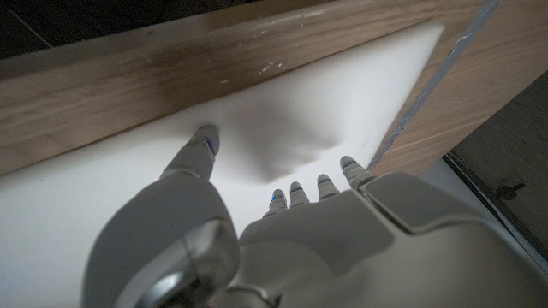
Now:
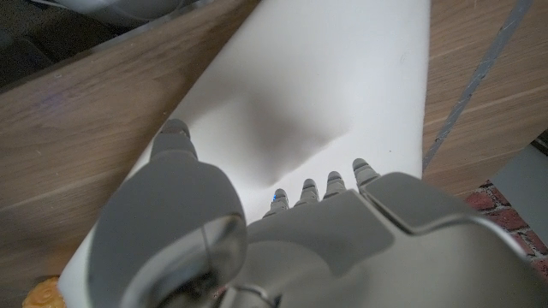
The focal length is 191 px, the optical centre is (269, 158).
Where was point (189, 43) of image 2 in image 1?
[60, 107]
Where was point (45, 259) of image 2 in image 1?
out of view
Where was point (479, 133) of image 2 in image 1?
[397, 164]
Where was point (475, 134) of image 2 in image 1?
[394, 165]
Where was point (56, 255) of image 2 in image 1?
out of view
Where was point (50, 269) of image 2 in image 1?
out of view
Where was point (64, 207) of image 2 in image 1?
out of view
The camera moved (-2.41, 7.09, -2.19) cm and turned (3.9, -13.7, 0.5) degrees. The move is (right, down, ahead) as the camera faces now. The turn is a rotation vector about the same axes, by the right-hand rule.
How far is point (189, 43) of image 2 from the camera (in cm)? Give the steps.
Match in image 1: (60, 107)
Lens distortion: small, but non-square pixels can throw off triangulation
Depth by eye: about 15.8 cm
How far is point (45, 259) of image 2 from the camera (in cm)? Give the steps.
Match in image 1: out of view, so can't triangulate
Depth by eye: about 38.0 cm
